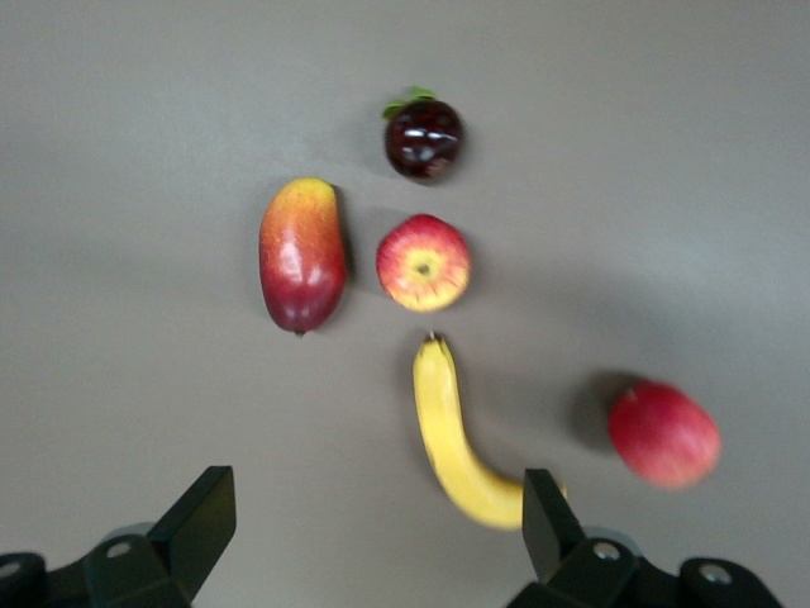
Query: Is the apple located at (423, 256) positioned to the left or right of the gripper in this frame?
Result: For the apple located at (423, 256), it's right.
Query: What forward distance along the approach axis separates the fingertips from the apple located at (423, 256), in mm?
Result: 201 mm or so.
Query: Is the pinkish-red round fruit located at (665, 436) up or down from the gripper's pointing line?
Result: Shift down.
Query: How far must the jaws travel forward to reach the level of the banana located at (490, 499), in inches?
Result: The banana located at (490, 499): 9.6 in.
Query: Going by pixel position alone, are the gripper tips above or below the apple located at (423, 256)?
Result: In the picture, the gripper tips are below the apple located at (423, 256).
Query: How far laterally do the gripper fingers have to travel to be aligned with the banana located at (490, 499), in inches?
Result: Just about 3.1 in to the right.
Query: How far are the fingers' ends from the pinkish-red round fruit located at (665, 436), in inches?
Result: Close to 11.3 in.
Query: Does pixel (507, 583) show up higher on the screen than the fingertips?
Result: No.
